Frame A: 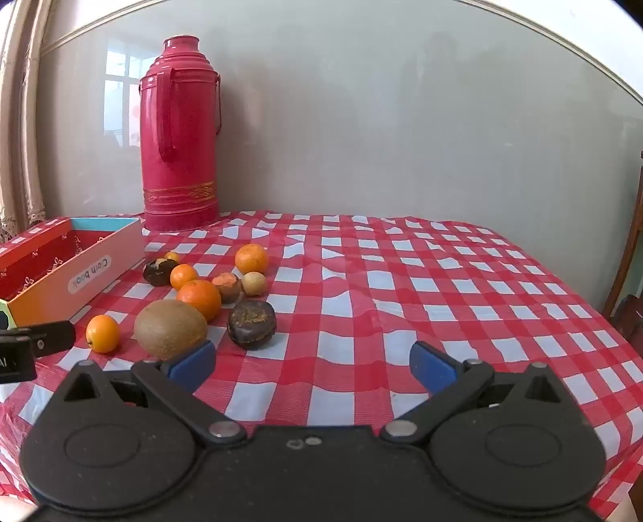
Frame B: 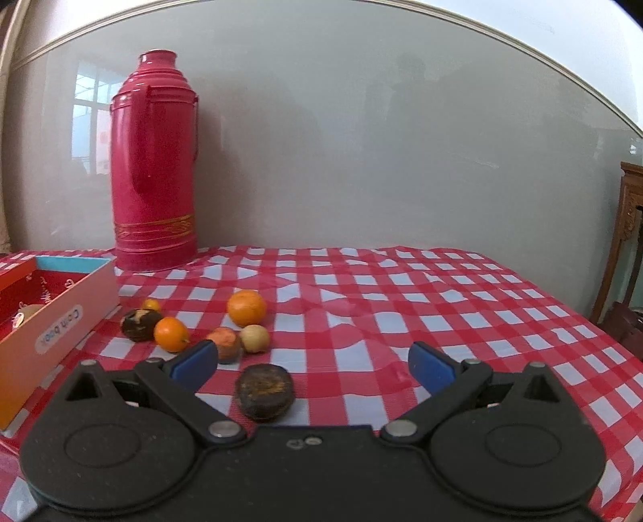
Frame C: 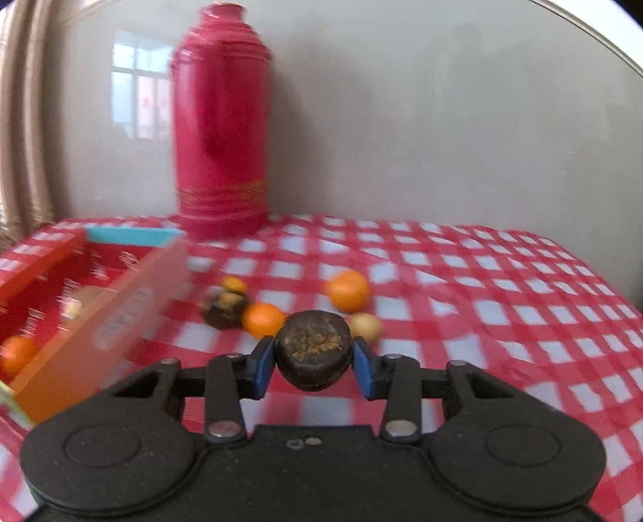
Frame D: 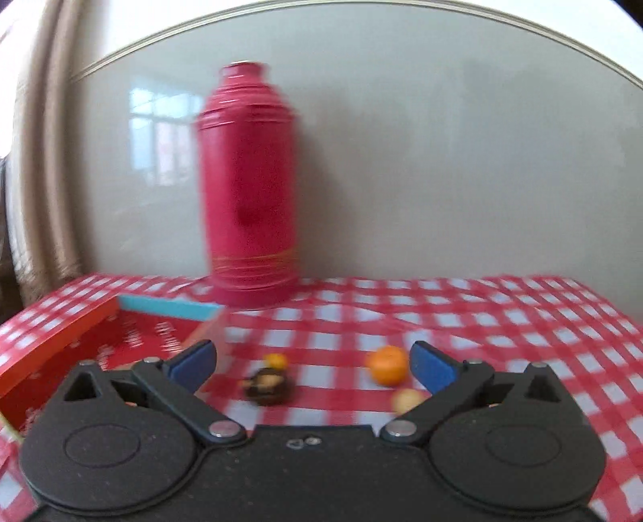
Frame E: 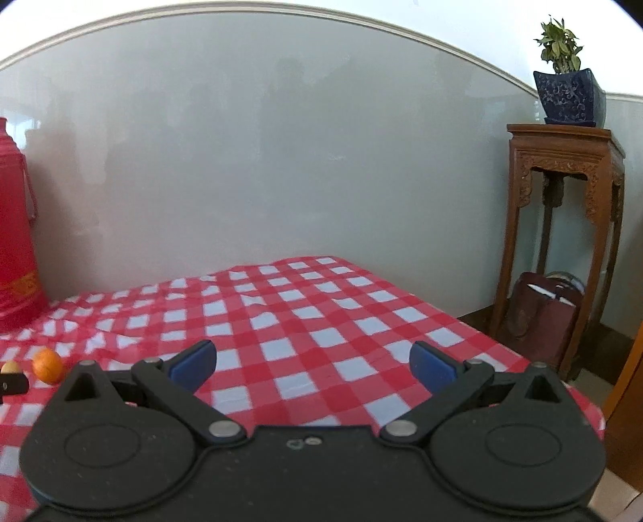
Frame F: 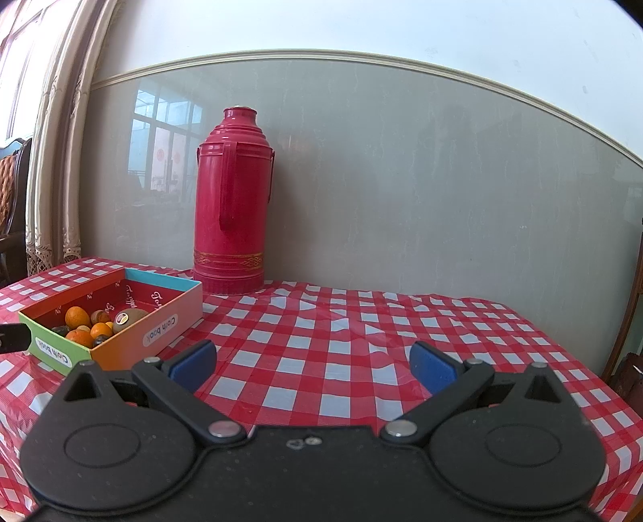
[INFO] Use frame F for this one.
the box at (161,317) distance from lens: 326 mm
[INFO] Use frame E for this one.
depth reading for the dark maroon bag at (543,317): 579 mm
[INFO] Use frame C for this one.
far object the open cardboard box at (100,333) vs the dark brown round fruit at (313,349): the open cardboard box
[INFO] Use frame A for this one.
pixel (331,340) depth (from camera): 245 mm
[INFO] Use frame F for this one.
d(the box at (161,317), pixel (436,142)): 634 mm
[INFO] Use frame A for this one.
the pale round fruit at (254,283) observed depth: 297 mm
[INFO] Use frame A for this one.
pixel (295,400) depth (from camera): 182 mm
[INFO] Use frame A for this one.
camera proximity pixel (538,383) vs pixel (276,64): pixel (538,383)
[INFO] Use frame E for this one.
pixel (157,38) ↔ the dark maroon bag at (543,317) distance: 1049 mm
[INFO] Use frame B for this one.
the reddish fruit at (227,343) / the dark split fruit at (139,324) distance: 92 mm
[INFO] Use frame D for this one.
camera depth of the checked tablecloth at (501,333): 324 mm
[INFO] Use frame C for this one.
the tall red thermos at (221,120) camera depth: 330 mm
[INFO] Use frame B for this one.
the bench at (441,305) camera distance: 355 mm
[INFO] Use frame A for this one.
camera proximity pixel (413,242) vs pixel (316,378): pixel (316,378)
